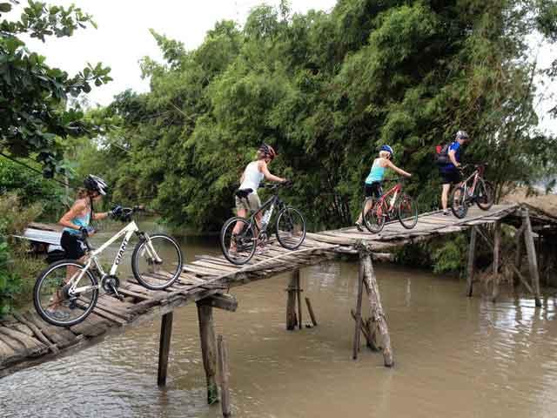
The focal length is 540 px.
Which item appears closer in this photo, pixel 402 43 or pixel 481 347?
pixel 481 347

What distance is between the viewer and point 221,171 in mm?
21750

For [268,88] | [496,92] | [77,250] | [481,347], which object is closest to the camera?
[77,250]

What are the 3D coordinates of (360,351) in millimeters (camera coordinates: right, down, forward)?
(1327, 2296, 8703)

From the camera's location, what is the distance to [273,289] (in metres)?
14.1

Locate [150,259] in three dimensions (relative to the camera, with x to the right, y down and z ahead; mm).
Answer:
(-1570, 616, 6645)

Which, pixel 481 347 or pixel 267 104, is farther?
pixel 267 104

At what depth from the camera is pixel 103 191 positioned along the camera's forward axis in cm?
596

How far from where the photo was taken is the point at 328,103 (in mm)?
16531

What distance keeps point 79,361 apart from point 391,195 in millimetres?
5987

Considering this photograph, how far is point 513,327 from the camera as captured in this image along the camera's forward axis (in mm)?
10250

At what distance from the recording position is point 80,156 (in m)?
30.5

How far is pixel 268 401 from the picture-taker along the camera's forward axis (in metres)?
6.79

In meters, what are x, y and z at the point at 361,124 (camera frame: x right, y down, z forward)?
(2.49, -2.54, 16.16)

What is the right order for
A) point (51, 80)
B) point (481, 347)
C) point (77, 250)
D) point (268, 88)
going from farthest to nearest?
point (268, 88)
point (481, 347)
point (77, 250)
point (51, 80)

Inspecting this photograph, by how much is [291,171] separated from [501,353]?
10839 millimetres

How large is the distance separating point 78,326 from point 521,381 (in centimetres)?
588

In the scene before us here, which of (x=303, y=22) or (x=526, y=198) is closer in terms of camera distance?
(x=526, y=198)

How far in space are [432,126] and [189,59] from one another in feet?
48.2

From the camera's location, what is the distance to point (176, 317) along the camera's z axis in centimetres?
1112

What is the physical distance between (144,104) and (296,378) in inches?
847

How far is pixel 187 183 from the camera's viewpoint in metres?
23.5

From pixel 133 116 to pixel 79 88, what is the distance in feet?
77.6
